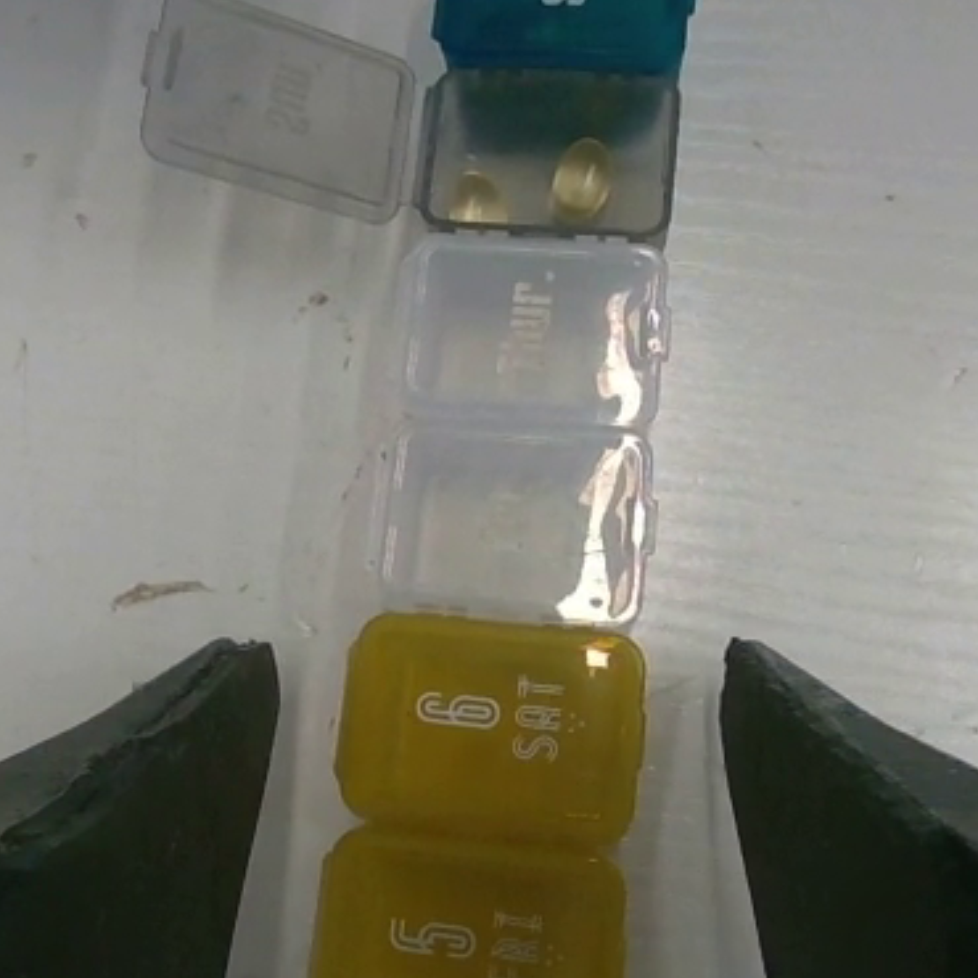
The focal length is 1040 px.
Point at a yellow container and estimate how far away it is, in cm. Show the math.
Location: (458, 952)
Edge pixels: (315, 934), (622, 969)
Size in the image = √((622 - 315)² + (969 - 934)²) = 309 px
Real size ≈ 4.1 cm
Distance from the camera = focal length × real size / size in the image = 1040 × 4.1 / 309 = 13.8 cm
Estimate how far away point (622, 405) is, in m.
0.15
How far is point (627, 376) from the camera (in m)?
0.15
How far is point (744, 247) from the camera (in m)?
0.18
